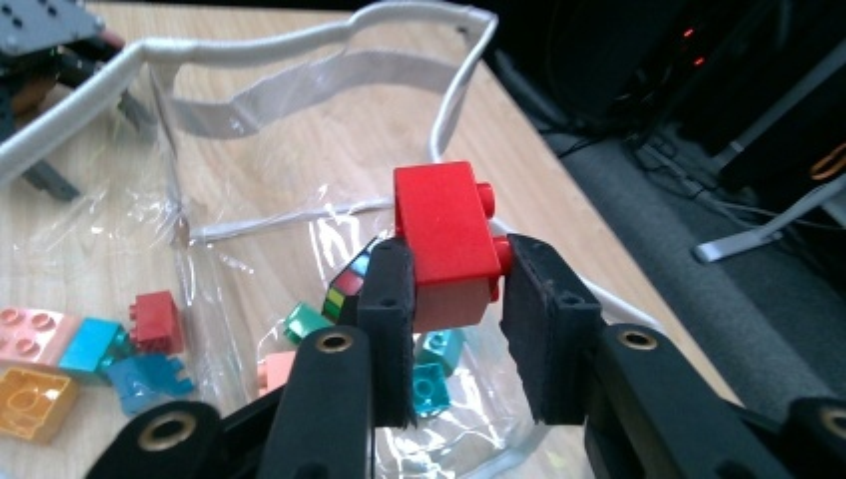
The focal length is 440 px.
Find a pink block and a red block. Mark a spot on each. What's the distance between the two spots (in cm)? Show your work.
Pink block: at (36, 330), depth ≈ 25.2 cm
Red block: at (154, 314), depth ≈ 26.6 cm
Difference in the image plane ≈ 6.1 cm
Depth difference = 26.6 − 25.2 = 1.4 cm
Straight-line distance = √(difference in the image plane² + depth difference²) = √(6.1² + 1.4²) = 6.3 cm
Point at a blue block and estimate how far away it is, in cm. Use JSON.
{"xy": [148, 384], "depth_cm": 24.7}
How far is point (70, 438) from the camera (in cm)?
24.6
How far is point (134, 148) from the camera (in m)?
0.369
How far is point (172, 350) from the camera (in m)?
0.274
